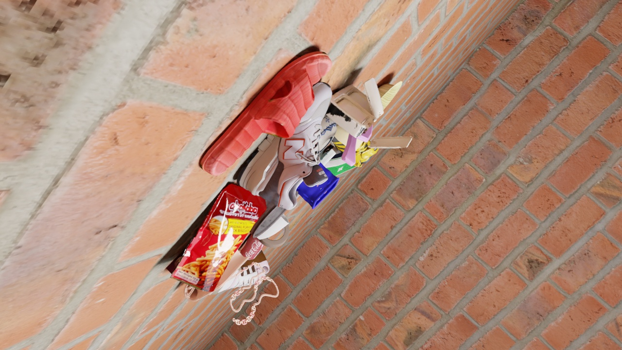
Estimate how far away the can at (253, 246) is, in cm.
135.6
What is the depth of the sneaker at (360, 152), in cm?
116.4
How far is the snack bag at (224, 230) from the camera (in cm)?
85.3
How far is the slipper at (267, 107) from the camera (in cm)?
64.4
